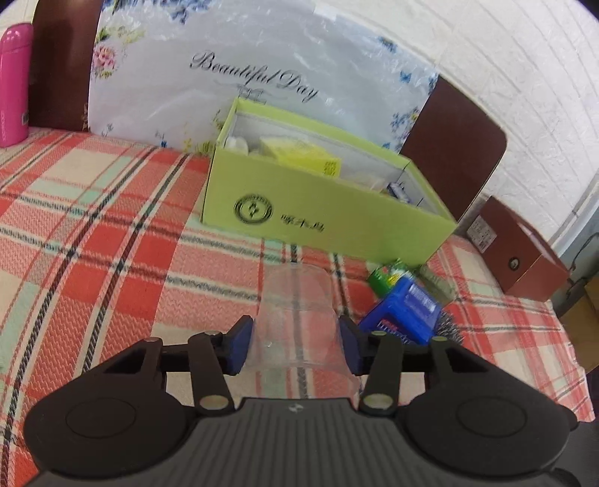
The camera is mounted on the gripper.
**What distance separates the surface at 128,328 from the camera?**
Roughly 7 inches from the viewpoint.

**Estimate the distance between the camera and the surface at 311,39.**
It's about 11 inches away.

**Compute the depth of the flowered bag at 225,75 in camera coordinates.**
Maybe 12 inches.

**From where this photo was taken, how far away is the surface at 111,160?**
Depth: 11 inches.

**depth check: the surface at 64,245 vs the surface at 69,155, which is farther**
The surface at 69,155 is deeper.

